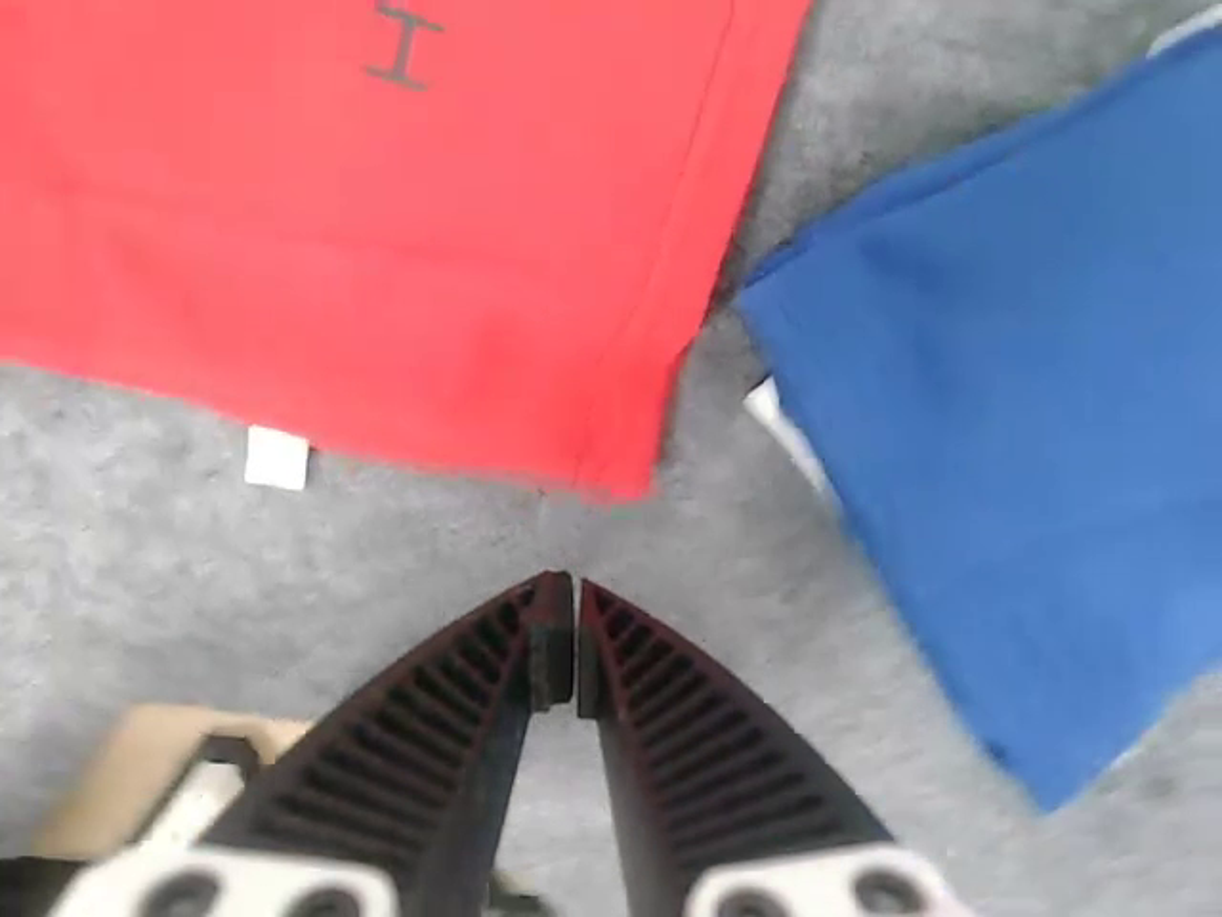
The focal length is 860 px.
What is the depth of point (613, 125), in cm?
21.0
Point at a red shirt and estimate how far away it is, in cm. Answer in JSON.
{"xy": [401, 230], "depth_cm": 21.6}
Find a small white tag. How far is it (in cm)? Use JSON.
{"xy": [277, 457], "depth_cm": 23.2}
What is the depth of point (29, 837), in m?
0.263
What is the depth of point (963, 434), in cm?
20.5
